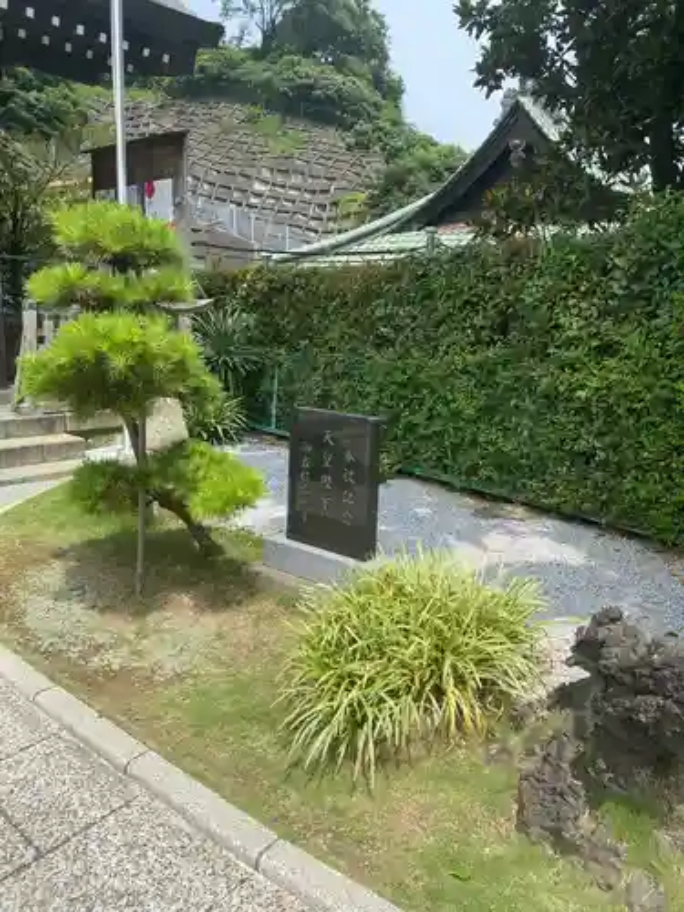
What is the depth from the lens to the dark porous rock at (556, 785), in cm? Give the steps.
Edge pixels: (563, 731), (557, 847)
Actual span across the view ≈ 36.7 cm
Span in pixels = √((563 - 557)² + (847 - 731)²) = 116 px
Focal length ≈ 680 px
Distance from the camera = focal length × actual span / span in pixels = 680 × 36.7 / 116 = 215.1 cm
